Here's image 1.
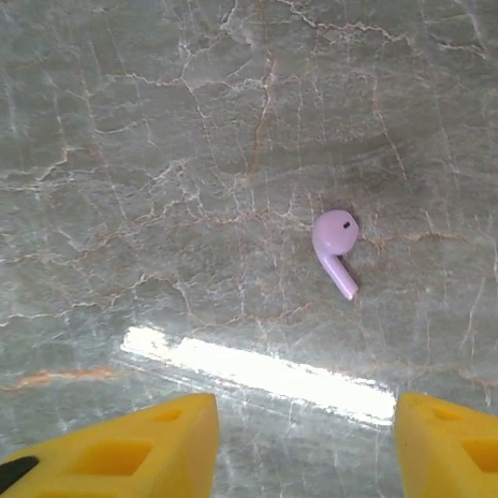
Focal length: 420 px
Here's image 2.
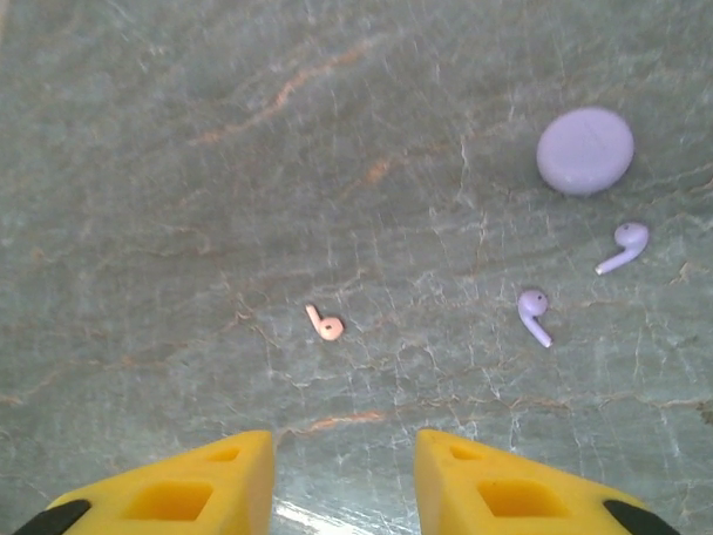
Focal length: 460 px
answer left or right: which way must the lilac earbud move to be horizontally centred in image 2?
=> left
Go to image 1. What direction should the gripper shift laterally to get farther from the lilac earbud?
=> left
